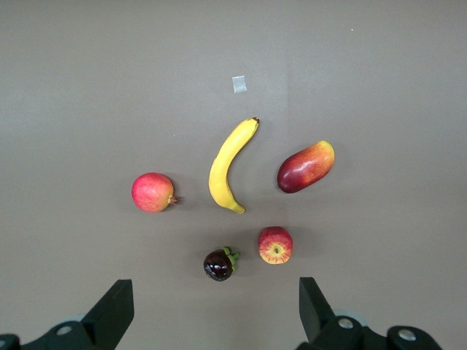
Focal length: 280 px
[request] In pixel coordinates, is x of the apple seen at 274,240 minus x of the pinkish-red round fruit seen at 153,189 negative or positive?
[reply] positive
[request] Sliding the pinkish-red round fruit seen at 153,189 away from the apple? Push it right or left, as the camera sees it?
[reply] left
